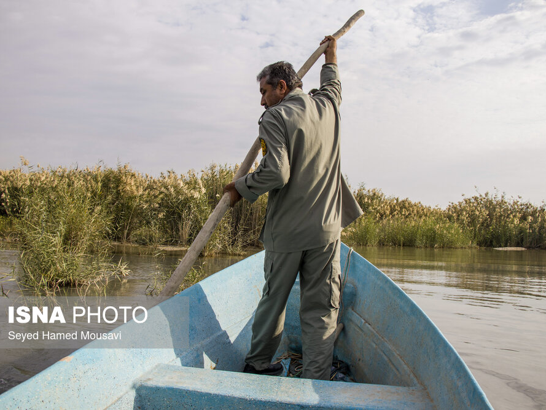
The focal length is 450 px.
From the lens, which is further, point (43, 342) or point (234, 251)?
point (234, 251)

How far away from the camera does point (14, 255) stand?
268 inches

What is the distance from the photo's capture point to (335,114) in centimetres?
257

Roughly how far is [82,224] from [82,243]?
278 millimetres

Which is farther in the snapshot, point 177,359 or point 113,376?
point 177,359

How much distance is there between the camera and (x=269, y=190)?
2.42 m

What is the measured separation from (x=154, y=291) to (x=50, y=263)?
1.12 metres

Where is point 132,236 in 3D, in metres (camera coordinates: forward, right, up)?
(8.07, -2.48, -0.55)

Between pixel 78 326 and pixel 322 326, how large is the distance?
8.12ft

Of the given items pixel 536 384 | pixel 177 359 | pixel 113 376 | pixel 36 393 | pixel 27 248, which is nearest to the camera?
pixel 36 393

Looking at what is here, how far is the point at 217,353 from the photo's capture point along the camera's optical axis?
2638 mm

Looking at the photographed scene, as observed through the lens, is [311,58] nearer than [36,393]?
No

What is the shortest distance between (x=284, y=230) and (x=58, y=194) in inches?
167

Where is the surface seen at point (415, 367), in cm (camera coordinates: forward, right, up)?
(216, 69, -78)

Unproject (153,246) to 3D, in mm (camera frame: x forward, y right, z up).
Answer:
(7816, -2045, -717)

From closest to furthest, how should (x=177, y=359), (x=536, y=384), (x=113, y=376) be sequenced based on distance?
(x=113, y=376) < (x=177, y=359) < (x=536, y=384)

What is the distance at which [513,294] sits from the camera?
6.13 metres

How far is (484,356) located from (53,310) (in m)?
3.81

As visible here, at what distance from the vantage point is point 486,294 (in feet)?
20.2

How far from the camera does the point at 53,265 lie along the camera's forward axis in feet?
15.9

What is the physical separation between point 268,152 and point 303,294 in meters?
0.82

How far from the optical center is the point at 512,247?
15.4 meters

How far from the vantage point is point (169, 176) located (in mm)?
8658
